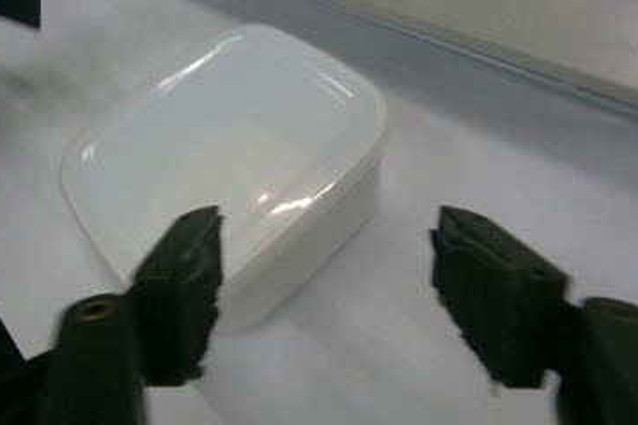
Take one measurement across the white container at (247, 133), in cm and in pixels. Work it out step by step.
Physical span ≈ 12.0 cm
Edge pixels: (147, 82), (324, 259)
Span in the image = √((324 − 147)² + (259 − 82)²) = 250 px
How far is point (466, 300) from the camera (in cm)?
8.3
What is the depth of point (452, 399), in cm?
15.2
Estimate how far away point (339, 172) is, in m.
0.14
